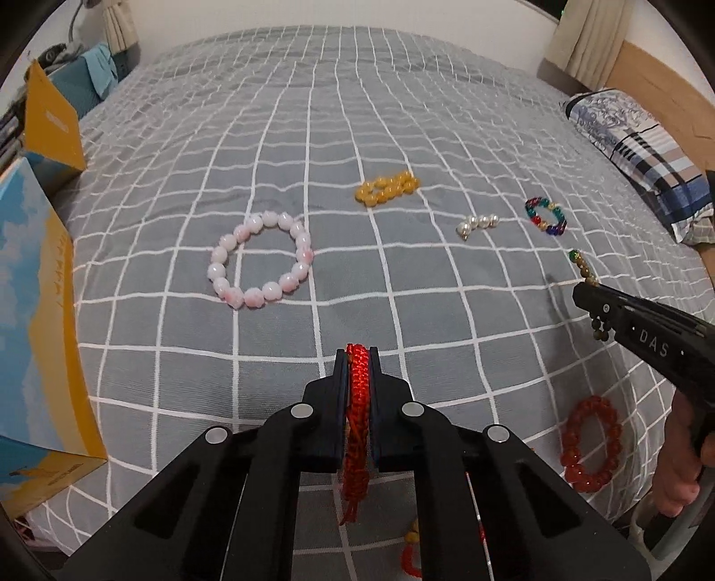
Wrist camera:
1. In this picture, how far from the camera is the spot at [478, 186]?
Close to 25.2 cm.
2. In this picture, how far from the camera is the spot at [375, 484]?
Close to 11.7 cm.
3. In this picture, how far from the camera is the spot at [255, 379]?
Close to 13.9 cm.
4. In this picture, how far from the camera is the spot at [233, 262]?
Close to 17.1 cm.
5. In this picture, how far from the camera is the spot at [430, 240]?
Close to 19.8 cm.
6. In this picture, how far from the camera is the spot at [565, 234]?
Close to 24.0 cm.
